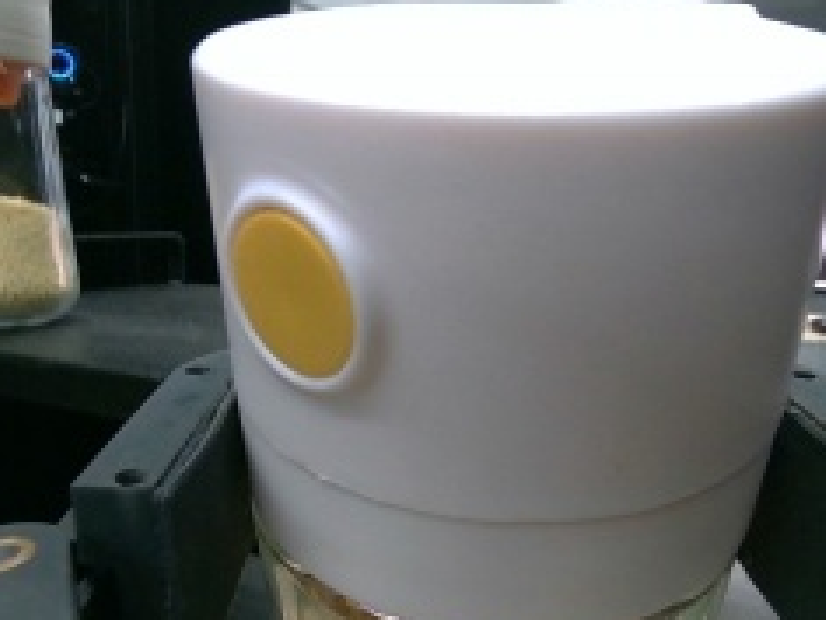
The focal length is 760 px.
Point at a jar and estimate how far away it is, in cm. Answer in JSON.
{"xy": [519, 362], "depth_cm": 6.4}
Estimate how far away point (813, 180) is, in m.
0.064
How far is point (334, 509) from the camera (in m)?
0.076
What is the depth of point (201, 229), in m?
1.559
